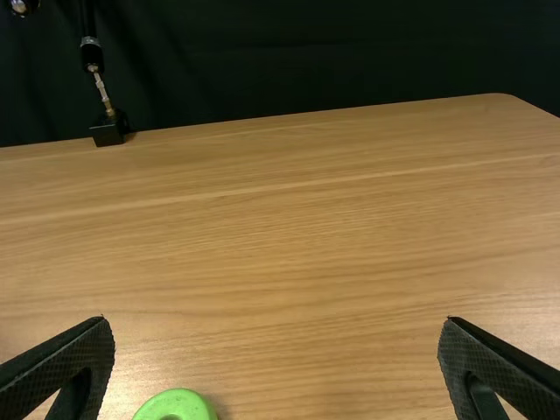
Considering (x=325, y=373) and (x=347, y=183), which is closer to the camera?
(x=325, y=373)

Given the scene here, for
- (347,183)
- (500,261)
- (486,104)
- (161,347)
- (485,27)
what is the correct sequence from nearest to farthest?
(161,347) → (500,261) → (347,183) → (486,104) → (485,27)

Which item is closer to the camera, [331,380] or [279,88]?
[331,380]

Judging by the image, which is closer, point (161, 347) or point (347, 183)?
point (161, 347)

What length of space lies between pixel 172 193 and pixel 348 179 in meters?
0.219

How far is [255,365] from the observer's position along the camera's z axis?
23.7 cm

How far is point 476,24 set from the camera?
24.36 inches

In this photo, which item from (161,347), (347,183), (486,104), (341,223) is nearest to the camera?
(161,347)

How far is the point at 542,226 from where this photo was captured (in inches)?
12.74

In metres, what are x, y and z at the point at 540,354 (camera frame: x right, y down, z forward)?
(0.179, 0.096, 0.226)

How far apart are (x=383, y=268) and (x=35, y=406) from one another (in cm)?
27.2

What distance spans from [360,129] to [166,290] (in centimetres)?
37.9

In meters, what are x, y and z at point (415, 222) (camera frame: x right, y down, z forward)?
(0.143, 0.011, 0.344)

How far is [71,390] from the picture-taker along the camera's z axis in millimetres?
83

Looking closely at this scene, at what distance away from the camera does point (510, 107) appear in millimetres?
551

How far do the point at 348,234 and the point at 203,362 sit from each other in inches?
7.06

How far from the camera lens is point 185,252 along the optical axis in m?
0.337

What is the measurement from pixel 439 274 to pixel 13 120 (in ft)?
2.585

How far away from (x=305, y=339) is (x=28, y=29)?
0.681 meters

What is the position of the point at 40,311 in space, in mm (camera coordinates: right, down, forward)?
(-203, 87, 292)

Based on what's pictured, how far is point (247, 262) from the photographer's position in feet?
1.048

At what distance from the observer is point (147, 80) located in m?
0.656

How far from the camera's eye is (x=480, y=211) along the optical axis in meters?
0.349
